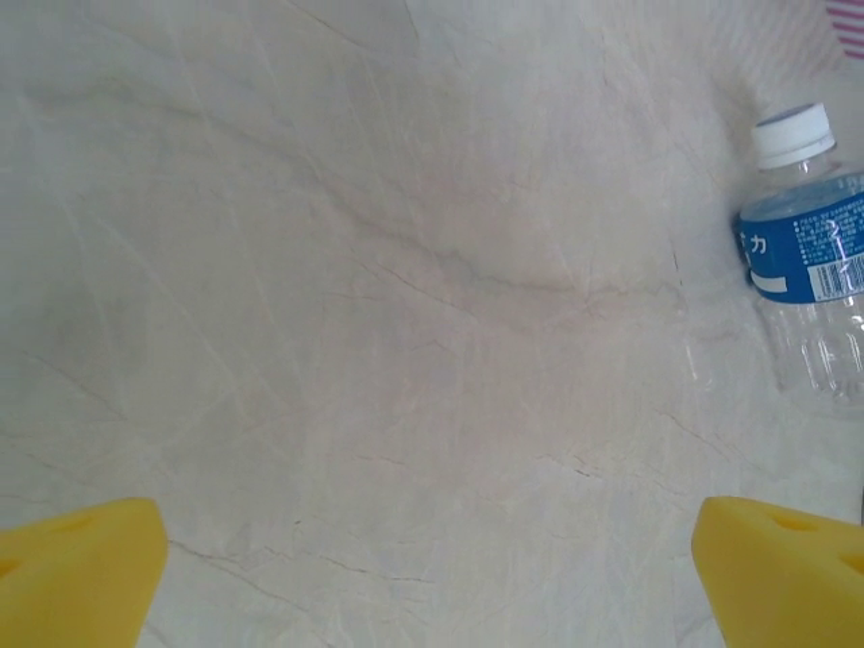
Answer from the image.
sideways offset of the bottle at (810, 257) from fingertips: right by 18.8 cm
the bottle at (810, 257) depth value: 25.6 cm
